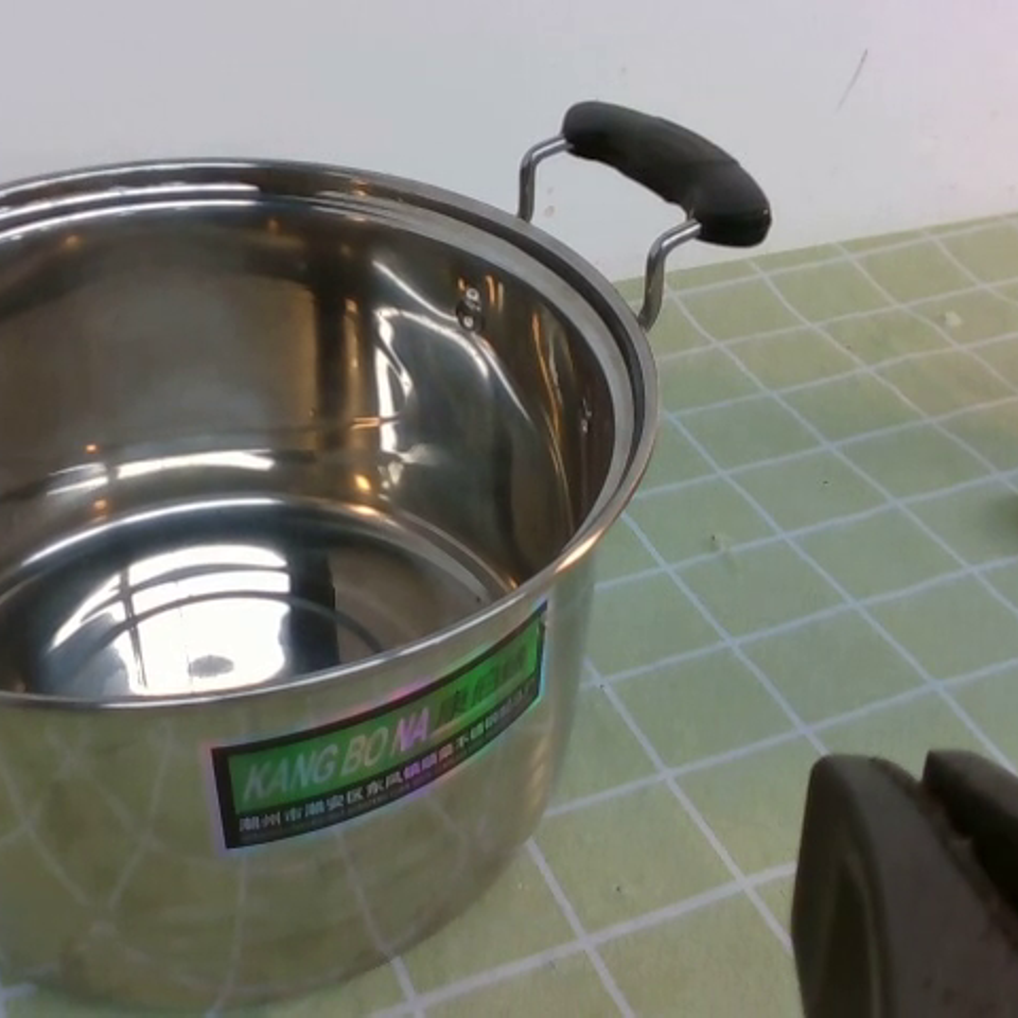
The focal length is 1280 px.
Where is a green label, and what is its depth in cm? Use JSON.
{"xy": [289, 785], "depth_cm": 25.5}
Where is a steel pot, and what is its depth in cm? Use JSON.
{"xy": [177, 497], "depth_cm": 45.1}
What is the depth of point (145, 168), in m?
0.395
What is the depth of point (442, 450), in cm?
42.5
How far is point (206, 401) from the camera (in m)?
0.439
